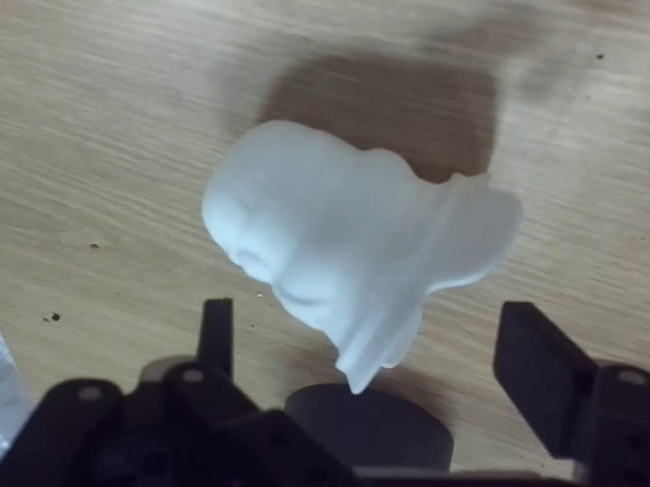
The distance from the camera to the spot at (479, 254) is 17 cm.
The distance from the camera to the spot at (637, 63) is 17 cm.
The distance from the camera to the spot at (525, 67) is 18 cm.
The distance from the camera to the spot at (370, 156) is 19 cm.
